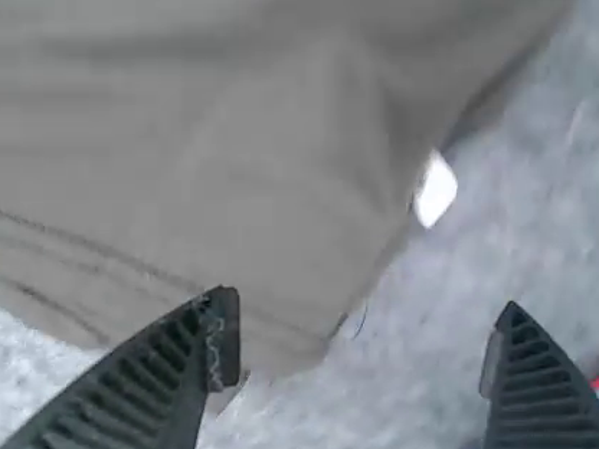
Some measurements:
Between pixel (485,125) and pixel (236,433), the more distant from the lens is pixel (236,433).
From pixel (485,125) to pixel (110,51) it is 4.5 in.
Measured in 3D, the distance from pixel (236,433) to pixel (291,98) is 5.1 in.
The straight-line distance between pixel (398,304) and pixel (71,144) is 4.7 in.
The image puts pixel (71,144) at a depth of 7.8 in.
